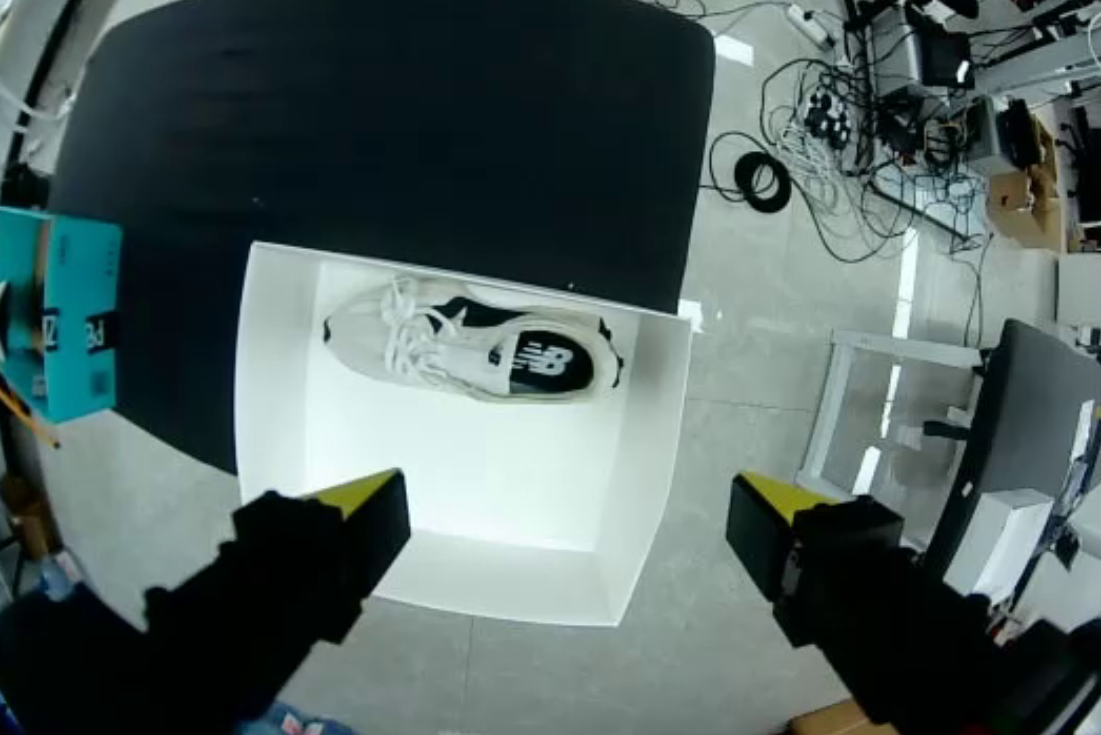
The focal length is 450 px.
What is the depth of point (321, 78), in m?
0.427
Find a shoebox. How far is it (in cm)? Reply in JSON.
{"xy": [537, 502], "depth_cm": 48.2}
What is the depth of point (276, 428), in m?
0.382
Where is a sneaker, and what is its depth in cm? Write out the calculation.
Location: (430, 333)
Edges: (463, 394), (481, 301)
Span in pixels = sqrt((481 - 463)^2 + (394 - 301)^2) = 95 px
True span ≈ 8.6 cm
Distance = focal length * true span / span in pixels = 450 * 8.6 / 95 = 40.7 cm
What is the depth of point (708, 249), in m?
1.268
